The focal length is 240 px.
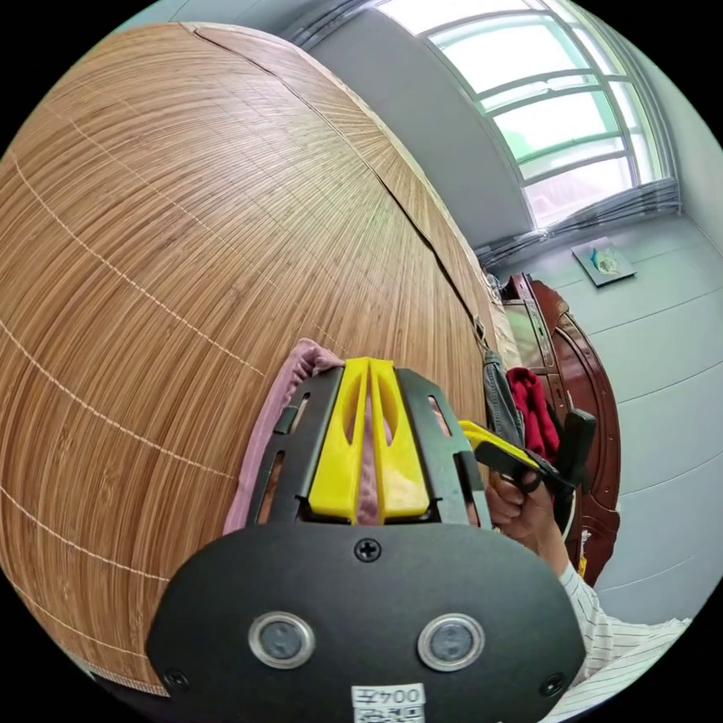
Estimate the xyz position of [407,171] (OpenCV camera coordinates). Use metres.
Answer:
(0.196, -0.820, 0.814)

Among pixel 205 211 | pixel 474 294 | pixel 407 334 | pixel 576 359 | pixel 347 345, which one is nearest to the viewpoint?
pixel 205 211

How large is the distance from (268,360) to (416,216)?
0.63m

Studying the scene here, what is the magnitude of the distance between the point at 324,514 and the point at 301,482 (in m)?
0.01

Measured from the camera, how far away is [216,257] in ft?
0.49

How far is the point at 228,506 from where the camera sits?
11.4cm

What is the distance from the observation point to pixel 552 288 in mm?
1711

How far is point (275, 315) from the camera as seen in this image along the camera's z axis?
0.18 m

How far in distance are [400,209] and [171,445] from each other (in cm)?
62.7

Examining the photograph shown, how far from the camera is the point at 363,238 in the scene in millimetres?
333

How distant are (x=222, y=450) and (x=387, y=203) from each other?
0.55 m

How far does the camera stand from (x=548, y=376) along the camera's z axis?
1.26 meters

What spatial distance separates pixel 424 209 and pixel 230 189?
75.2cm

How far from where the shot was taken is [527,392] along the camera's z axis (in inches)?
27.58

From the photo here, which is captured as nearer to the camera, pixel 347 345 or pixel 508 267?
pixel 347 345

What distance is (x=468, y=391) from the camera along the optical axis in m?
0.55

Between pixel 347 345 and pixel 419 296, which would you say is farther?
pixel 419 296

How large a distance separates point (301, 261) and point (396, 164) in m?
0.82

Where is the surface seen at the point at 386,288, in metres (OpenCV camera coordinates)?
(0.038, -0.110, 0.346)

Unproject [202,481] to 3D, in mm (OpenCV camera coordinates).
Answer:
(-92, 68, 107)

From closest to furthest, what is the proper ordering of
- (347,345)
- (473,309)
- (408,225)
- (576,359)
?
(347,345) → (408,225) → (473,309) → (576,359)

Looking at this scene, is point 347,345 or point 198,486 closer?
point 198,486

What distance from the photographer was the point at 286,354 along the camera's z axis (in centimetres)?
18.1
